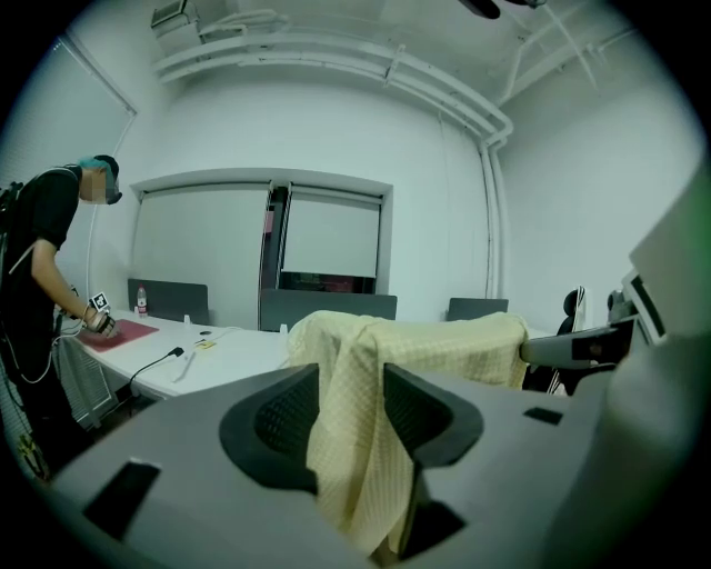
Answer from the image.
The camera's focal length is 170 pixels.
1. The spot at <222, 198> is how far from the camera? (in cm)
As far as I can tell, the spot at <222, 198> is 93.4 cm from the camera.
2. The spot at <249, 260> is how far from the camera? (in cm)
As far as I can tell, the spot at <249, 260> is 101.1 cm from the camera.
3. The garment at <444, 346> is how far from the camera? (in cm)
As far as I can tell, the garment at <444, 346> is 11.5 cm from the camera.
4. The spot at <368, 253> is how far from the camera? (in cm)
As far as I can tell, the spot at <368, 253> is 125.2 cm from the camera.
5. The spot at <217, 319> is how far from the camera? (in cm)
As far as I can tell, the spot at <217, 319> is 96.8 cm from the camera.
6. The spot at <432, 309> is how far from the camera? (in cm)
As far as I can tell, the spot at <432, 309> is 118.3 cm from the camera.
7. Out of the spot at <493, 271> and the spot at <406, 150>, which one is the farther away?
Depth comparison of the spot at <493, 271> and the spot at <406, 150>: the farther is the spot at <493, 271>.
